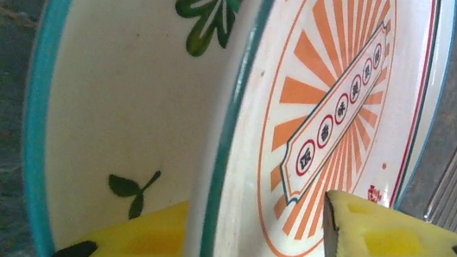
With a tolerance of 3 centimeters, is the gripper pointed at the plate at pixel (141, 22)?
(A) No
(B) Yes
A
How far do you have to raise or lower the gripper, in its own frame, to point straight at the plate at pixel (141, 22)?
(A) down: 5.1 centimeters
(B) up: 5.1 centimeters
B
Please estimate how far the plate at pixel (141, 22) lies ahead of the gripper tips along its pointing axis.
0.7 centimeters
